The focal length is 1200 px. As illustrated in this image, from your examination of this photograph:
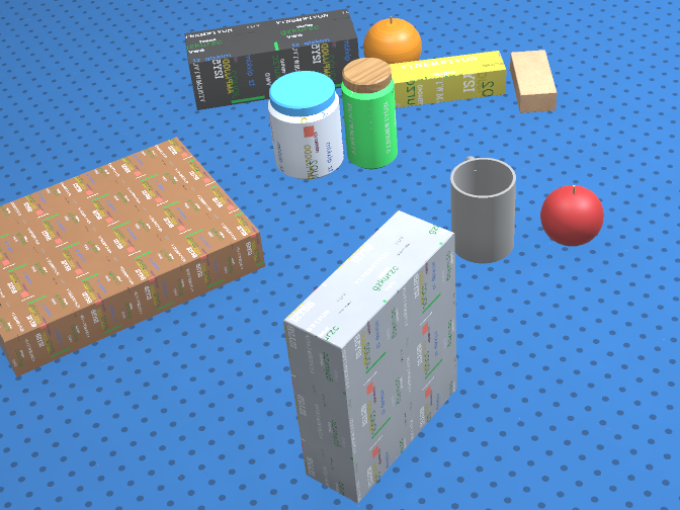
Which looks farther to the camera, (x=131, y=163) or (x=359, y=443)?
(x=131, y=163)

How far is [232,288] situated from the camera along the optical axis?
1.297 metres

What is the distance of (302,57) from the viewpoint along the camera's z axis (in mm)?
1530

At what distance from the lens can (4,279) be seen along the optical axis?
1.256 meters

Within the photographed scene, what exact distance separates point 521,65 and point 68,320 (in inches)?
26.43

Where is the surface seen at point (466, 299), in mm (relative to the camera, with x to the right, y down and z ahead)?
(133, 46, 1258)

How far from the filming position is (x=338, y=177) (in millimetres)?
1429

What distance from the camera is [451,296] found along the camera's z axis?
107.6cm

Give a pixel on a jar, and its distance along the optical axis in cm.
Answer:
[369, 112], 137.4 cm

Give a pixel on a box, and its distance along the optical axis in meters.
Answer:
(267, 56), 1.521 meters

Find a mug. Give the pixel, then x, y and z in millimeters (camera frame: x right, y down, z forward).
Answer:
(483, 216), at (150, -41, 1253)

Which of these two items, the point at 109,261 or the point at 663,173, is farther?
the point at 663,173

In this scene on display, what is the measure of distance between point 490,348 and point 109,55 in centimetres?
76.6

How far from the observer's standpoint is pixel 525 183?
1.394 metres

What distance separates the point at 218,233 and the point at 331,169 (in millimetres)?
199

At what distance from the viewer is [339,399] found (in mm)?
985

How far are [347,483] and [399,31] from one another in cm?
68.5

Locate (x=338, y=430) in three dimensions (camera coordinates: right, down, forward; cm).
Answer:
(-0.1, 14.9, 101.6)

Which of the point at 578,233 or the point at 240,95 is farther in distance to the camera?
the point at 240,95

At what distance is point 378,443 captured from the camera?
3.483 feet
